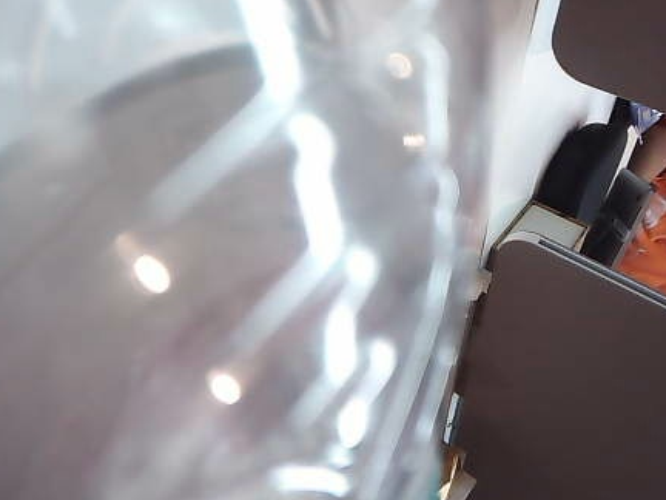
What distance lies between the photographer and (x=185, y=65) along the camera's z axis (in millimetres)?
238

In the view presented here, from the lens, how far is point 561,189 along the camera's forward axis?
85.1 centimetres

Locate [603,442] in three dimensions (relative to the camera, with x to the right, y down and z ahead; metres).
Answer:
(0.304, 0.215, 0.819)

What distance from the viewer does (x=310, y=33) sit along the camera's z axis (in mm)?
295

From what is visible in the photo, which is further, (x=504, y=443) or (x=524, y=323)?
(x=504, y=443)

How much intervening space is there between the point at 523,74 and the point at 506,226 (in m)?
0.251

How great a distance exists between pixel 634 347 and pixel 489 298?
16.2cm

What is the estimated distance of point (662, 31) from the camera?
48.3 cm

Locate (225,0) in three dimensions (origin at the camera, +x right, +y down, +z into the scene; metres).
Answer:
(-0.038, -0.088, 0.242)

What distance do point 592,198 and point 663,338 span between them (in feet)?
0.840

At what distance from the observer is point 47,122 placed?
7.76 inches

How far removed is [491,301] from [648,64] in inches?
14.40

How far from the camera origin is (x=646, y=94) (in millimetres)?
520

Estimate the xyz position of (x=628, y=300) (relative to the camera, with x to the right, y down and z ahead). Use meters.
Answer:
(0.277, 0.046, 0.673)

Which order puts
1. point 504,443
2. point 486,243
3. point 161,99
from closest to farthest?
point 161,99, point 486,243, point 504,443

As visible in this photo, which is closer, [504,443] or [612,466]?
[612,466]

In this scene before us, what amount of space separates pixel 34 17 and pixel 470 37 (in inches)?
13.54

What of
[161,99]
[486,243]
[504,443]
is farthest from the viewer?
[504,443]

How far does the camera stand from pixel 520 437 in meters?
0.933

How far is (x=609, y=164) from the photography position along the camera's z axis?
0.864 metres

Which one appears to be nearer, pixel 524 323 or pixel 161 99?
pixel 161 99

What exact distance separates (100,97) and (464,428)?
2.940 ft

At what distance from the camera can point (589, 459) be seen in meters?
0.855
